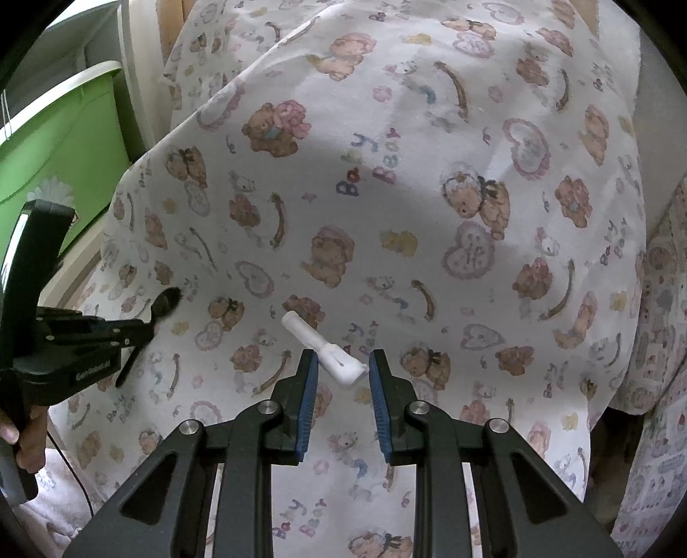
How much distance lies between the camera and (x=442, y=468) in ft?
0.16

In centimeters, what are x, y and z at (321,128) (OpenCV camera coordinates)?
(-1.0, -7.2, 10.2)

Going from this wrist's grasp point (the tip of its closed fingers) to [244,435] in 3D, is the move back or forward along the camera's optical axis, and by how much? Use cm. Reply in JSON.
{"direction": "back", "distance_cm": 6.8}

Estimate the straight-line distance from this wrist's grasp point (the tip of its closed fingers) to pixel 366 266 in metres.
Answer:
0.05

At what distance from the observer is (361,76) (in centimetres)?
10.0

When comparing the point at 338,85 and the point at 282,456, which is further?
the point at 338,85

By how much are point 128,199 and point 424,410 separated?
27.0 centimetres

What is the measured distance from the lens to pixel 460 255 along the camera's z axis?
0.12 meters

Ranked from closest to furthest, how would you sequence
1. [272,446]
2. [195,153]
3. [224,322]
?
1. [272,446]
2. [195,153]
3. [224,322]

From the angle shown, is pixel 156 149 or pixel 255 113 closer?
pixel 255 113

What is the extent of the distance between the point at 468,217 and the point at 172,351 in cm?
23.2

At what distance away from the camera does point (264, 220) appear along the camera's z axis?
0.475 ft

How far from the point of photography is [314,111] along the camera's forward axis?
0.10 m

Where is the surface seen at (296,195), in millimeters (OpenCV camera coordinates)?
(-23, -46, 123)

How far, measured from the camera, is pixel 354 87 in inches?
3.95

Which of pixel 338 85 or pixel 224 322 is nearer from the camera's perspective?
pixel 338 85

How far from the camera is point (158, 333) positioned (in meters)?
0.20

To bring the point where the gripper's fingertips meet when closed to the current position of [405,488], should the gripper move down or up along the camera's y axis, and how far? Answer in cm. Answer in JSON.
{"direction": "down", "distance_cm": 8.4}

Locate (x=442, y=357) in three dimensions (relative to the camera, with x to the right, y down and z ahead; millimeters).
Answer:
(73, 50, 179)

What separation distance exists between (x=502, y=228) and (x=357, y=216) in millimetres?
71

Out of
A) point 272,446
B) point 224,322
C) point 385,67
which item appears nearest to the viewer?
point 272,446

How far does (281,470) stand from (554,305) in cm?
19.1

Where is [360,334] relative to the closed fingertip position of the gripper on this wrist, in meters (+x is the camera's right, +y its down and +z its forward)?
(0.011, -0.003, 0.062)

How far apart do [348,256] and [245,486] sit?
0.12 metres

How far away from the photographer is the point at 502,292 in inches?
4.78

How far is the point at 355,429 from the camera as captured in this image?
15.0 cm

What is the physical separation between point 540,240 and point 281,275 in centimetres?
16.2
